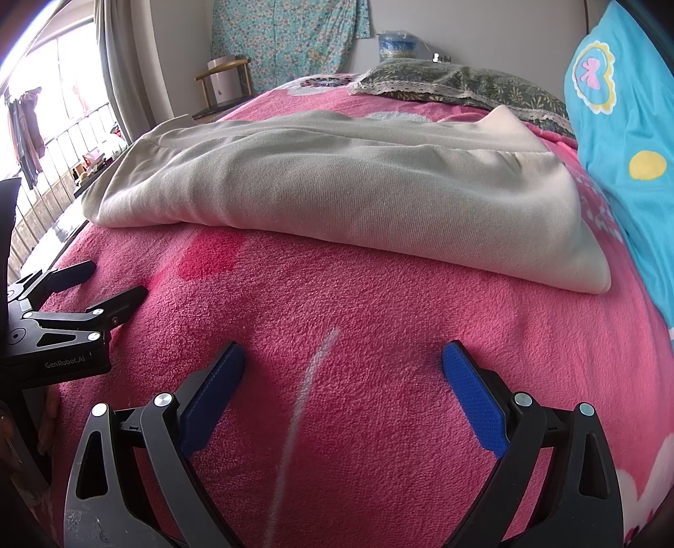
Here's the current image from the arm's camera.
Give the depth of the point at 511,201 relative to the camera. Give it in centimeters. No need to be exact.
12

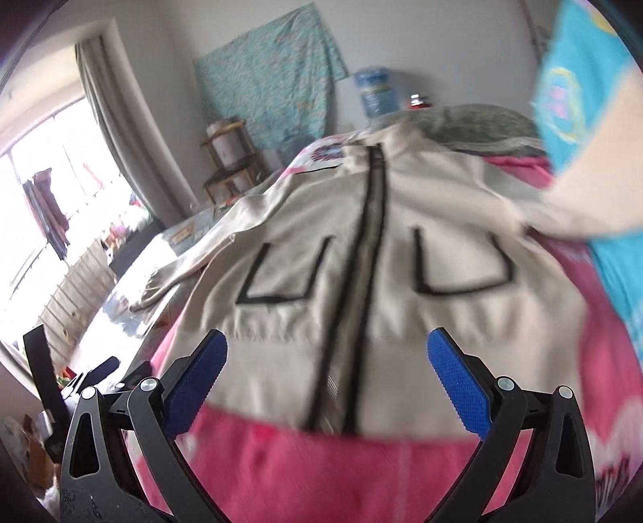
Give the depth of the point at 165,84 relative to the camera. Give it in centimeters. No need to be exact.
131

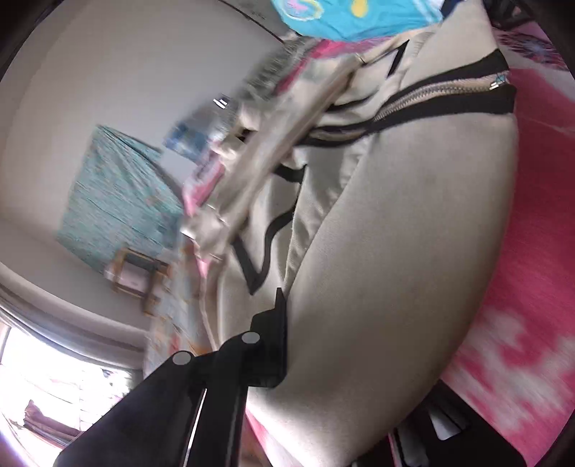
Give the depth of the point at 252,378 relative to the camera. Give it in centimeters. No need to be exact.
6

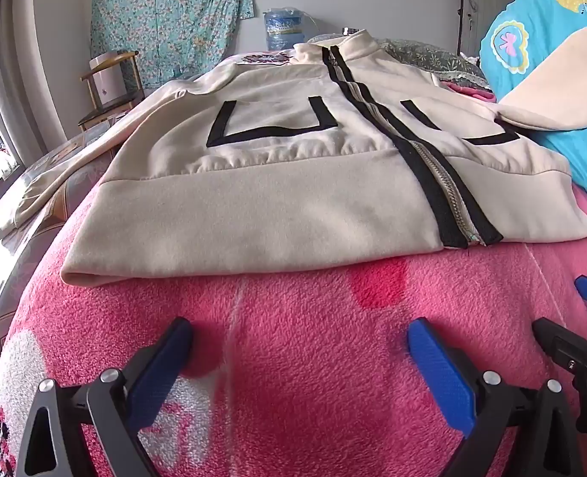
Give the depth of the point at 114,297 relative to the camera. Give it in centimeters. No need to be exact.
10

